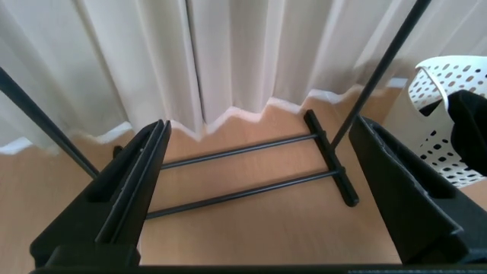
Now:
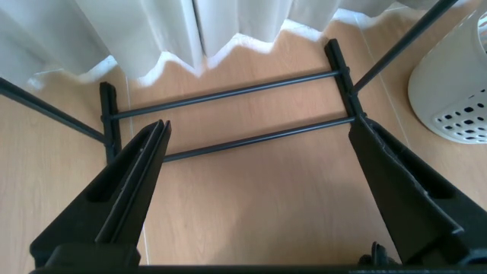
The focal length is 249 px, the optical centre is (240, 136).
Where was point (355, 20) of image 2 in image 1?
[326, 97]
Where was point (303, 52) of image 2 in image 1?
[287, 121]
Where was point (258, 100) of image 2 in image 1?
[250, 159]
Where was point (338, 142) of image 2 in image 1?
[324, 194]
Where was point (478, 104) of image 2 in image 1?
[428, 151]
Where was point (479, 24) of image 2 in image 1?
[412, 94]
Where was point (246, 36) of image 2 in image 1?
[238, 109]
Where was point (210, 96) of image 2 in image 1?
[209, 156]
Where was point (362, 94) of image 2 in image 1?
[339, 153]
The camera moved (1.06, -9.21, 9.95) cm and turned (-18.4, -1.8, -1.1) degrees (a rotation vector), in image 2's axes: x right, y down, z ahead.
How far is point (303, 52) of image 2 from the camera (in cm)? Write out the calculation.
Same point in image 1: (287, 121)
Lens distortion: small
Corrected for the turn = (287, 121) rotated by (18.4, 1.8, 1.1) degrees = (300, 37)
Shift in y = 37 − 52 = -15 px
Pixels from centre = 37 − 136 = -99 px
Depth = (focal length × move down − pixels from centre × move ahead) ÷ shift = (249 × (-9.21) − (-99) × 9.95) ÷ (-15) = (-2293.29 − (-985.05)) ÷ (-15) = -1308.24 ÷ (-15) = 87.2 cm
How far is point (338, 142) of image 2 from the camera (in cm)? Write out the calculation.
Same point in image 1: (324, 194)
Lens distortion: small
Corrected for the turn = (324, 194) rotated by (18.4, 1.8, 1.1) degrees = (330, 115)
Shift in y = 115 − 142 = -27 px
Pixels from centre = 115 − 136 = -21 px
Depth = (focal length × move down − pixels from centre × move ahead) ÷ shift = (249 × (-9.21) − (-21) × 9.95) ÷ (-27) = (-2293.29 − (-208.95)) ÷ (-27) = -2084.34 ÷ (-27) = 77.2 cm
